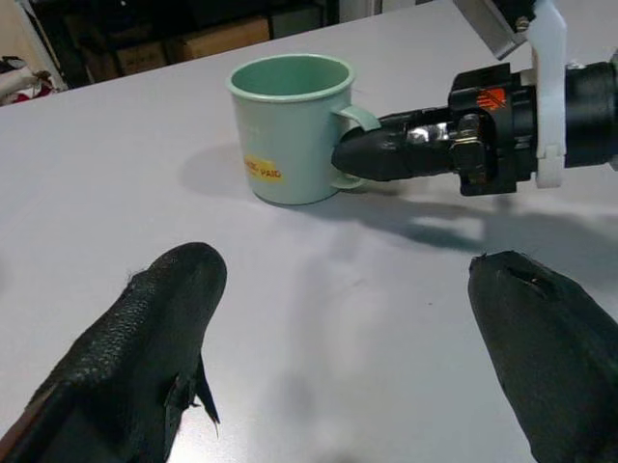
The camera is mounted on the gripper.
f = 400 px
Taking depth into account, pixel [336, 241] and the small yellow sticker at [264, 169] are 7.2 centimetres apart.
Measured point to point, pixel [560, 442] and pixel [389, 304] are 13.9 centimetres apart.
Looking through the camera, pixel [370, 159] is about 23.4 centimetres away.
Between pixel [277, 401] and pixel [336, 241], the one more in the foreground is pixel [277, 401].
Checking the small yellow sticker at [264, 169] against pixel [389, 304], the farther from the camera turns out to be the small yellow sticker at [264, 169].
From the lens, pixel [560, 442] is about 6.9 centimetres away.
